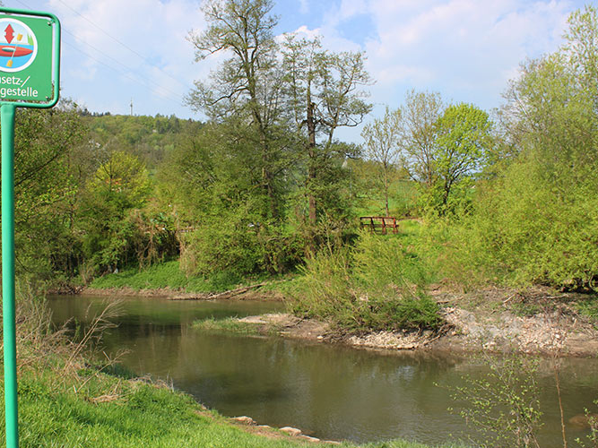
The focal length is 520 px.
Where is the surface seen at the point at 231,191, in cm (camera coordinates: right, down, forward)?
(-427, -208, 3288)

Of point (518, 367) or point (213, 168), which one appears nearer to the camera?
point (518, 367)

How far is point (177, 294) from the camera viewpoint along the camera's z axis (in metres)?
32.6

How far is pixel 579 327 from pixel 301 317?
9795 millimetres

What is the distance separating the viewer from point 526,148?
24.1 meters

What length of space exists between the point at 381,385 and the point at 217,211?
2103 centimetres

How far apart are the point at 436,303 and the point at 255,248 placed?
15.8m

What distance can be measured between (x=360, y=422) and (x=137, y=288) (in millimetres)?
26080

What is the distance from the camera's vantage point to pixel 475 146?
36.9 m

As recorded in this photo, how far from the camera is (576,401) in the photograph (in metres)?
12.1

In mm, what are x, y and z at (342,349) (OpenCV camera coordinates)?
(1496, 4301, 17771)

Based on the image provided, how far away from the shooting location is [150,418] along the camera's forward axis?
7025 mm

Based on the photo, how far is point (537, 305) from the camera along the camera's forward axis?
688 inches

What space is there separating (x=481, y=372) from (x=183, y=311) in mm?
16534

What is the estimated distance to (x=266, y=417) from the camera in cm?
1121

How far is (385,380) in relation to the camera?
14204 millimetres

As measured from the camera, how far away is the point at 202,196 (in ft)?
110

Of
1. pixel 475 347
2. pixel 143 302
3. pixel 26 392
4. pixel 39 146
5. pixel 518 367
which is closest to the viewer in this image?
pixel 26 392

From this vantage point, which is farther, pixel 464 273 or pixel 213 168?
pixel 213 168

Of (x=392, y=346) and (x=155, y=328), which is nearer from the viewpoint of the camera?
(x=392, y=346)

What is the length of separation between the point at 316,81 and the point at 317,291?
16.4 meters

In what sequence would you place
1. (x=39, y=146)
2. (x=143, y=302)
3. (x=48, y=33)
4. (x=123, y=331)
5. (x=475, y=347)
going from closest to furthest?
(x=48, y=33), (x=39, y=146), (x=475, y=347), (x=123, y=331), (x=143, y=302)

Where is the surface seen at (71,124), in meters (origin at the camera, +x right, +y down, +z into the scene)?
(-6.20, -2.72, 14.05)
